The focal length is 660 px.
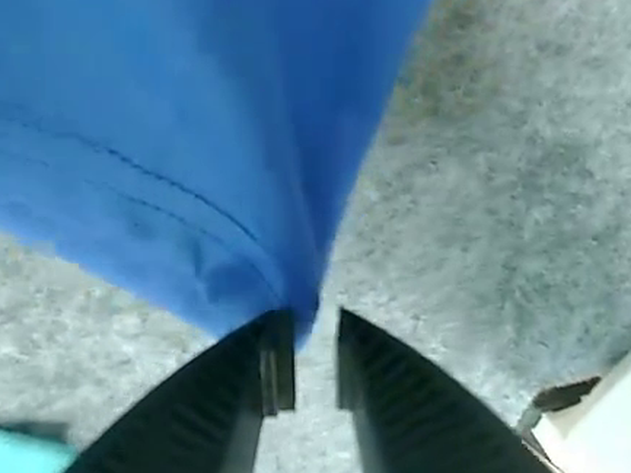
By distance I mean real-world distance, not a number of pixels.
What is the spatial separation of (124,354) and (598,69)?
0.137 m

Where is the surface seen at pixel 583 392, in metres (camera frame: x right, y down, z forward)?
(0.085, 0.049, 0.208)

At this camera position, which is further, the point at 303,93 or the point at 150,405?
the point at 303,93

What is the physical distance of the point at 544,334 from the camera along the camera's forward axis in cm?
19.6

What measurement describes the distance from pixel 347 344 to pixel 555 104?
3.27 inches

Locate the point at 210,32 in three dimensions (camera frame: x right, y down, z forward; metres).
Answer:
(-0.020, -0.038, 0.123)

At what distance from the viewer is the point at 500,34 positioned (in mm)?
145

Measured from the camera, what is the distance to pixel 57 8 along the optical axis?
119mm

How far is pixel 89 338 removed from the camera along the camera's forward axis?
6.48 inches

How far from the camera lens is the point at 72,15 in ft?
0.393

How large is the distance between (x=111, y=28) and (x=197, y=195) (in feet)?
0.126

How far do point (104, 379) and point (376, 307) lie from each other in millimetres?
74

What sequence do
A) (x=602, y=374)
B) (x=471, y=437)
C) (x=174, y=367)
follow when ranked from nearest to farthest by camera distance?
(x=471, y=437) < (x=174, y=367) < (x=602, y=374)

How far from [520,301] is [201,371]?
11.0cm

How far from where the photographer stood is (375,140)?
0.152 metres

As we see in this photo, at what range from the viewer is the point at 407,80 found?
0.146 metres

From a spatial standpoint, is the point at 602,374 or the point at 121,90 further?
the point at 602,374

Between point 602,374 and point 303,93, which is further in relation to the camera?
point 602,374

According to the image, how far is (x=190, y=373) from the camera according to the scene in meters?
0.112

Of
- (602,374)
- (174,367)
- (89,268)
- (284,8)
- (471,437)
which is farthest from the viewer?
(602,374)

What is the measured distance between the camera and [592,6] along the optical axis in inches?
5.78

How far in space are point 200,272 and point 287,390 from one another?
0.126 feet

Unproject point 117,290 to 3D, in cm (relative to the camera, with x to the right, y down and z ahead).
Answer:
(-4.7, 1.3, 15.9)
